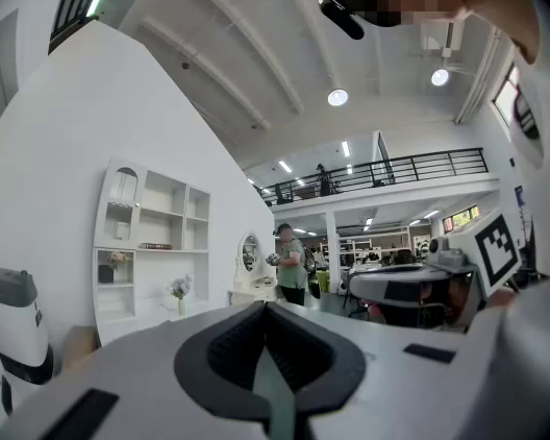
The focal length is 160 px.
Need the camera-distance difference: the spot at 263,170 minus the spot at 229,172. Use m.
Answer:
4.24 m
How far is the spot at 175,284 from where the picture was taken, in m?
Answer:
1.02 m
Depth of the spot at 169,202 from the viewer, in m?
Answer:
1.42 m
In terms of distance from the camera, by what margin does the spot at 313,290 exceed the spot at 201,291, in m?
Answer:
0.71 m
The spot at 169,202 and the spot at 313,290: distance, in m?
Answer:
2.20 m
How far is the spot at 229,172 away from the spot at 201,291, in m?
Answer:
1.74 m
